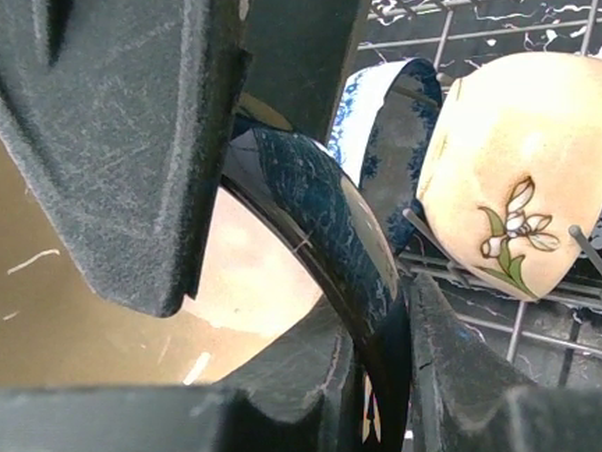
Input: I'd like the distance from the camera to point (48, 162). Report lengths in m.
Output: 0.086 meters
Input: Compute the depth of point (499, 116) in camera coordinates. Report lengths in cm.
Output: 23.2 centimeters
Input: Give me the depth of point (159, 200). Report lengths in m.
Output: 0.083 meters
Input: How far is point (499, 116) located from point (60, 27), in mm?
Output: 188 millimeters
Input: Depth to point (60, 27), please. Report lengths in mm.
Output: 81 millimeters
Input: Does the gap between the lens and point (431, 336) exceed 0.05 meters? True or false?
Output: True
